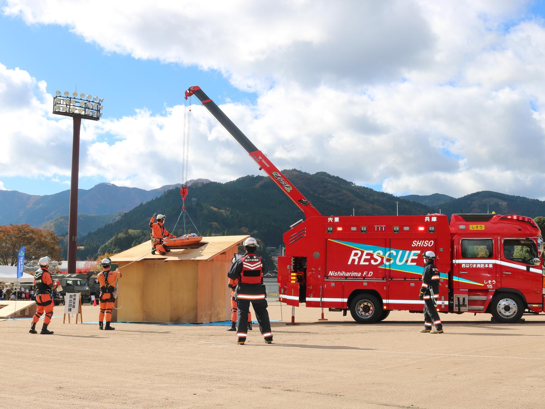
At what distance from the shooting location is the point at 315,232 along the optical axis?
17.5 meters

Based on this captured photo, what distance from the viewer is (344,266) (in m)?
17.1

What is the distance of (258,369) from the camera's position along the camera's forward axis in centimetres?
772

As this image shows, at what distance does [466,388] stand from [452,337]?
6.68 metres

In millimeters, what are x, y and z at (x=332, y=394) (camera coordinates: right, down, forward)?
(676, 2136, 6007)

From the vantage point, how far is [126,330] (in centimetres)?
1481

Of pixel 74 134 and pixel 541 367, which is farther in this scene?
pixel 74 134

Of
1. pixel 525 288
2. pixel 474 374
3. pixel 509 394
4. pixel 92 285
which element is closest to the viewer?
pixel 509 394

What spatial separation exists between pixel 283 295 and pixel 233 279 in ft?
21.3

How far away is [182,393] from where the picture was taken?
6010 millimetres

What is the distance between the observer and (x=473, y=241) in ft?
54.1

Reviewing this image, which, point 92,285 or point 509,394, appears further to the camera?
point 92,285

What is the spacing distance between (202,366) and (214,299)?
10050 millimetres

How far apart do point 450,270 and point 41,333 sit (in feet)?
38.6

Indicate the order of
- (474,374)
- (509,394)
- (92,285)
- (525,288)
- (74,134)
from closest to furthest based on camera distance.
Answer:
1. (509,394)
2. (474,374)
3. (525,288)
4. (92,285)
5. (74,134)

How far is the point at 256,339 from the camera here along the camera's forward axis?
39.9ft

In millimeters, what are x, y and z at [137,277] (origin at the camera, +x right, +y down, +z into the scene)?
(-4490, 2426, 17858)

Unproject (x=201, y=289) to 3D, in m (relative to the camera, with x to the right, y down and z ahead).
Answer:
(-2.31, 2.73, 17.27)

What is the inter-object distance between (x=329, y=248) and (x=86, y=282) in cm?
2935

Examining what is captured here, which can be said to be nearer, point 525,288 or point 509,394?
point 509,394

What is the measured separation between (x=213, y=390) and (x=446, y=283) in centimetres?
1177

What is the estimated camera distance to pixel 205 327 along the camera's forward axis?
15.7 metres

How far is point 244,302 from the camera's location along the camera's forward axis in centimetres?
1111
